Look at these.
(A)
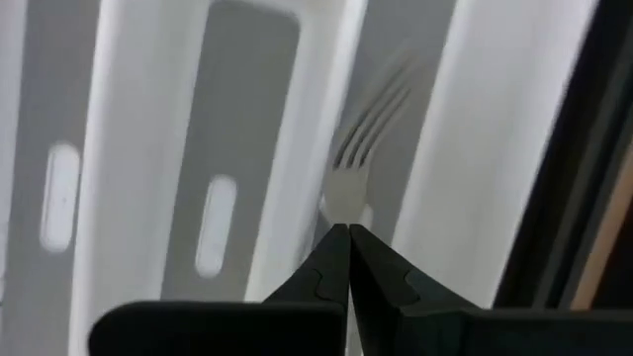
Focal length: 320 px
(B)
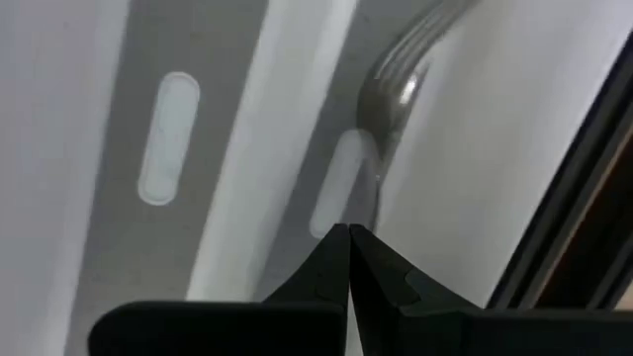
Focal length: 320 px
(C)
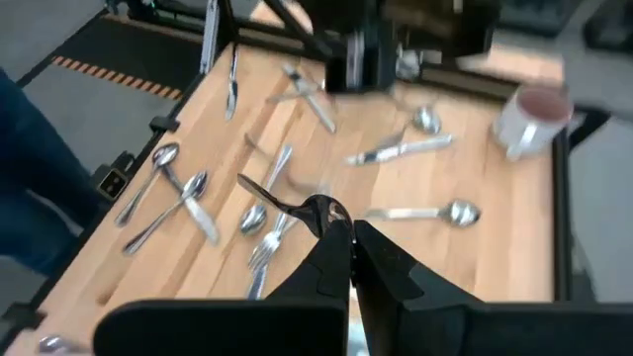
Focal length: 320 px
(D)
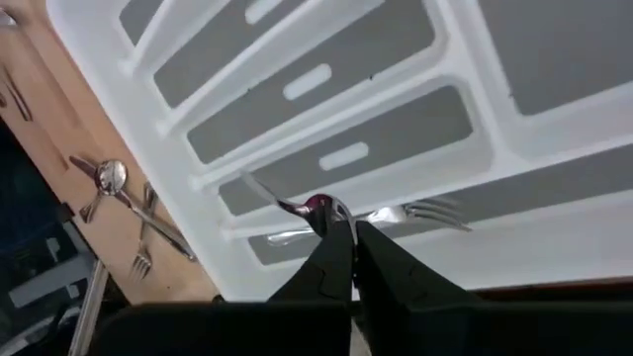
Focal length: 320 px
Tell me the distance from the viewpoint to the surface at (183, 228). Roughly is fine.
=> 29cm
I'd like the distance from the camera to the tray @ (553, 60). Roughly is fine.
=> 16cm
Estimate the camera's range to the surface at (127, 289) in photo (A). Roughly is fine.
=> 12cm
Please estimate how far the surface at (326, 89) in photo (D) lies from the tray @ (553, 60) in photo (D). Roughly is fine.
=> 13cm
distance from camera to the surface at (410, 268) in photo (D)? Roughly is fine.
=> 7cm
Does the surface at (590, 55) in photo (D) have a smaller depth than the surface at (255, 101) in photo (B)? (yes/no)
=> No
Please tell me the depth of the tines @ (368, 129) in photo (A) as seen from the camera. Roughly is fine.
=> 12cm
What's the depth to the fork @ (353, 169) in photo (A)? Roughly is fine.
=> 12cm
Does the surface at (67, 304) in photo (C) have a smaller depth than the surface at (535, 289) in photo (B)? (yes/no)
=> No
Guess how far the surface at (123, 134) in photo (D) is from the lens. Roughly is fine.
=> 27cm
